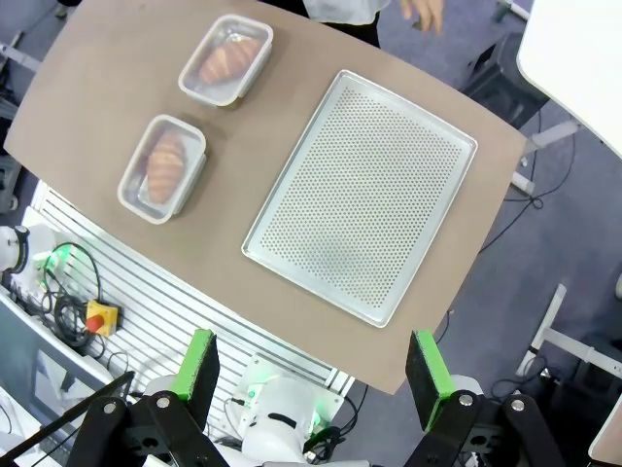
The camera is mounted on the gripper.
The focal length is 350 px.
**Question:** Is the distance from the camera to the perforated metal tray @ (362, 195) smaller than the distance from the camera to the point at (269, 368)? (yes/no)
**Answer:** yes

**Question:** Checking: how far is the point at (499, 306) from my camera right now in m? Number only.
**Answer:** 1.479

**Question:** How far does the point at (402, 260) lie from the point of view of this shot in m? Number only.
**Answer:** 0.640

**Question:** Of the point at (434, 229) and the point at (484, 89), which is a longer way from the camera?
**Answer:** point at (484, 89)

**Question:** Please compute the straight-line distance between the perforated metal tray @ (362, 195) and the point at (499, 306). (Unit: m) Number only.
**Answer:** 1.213

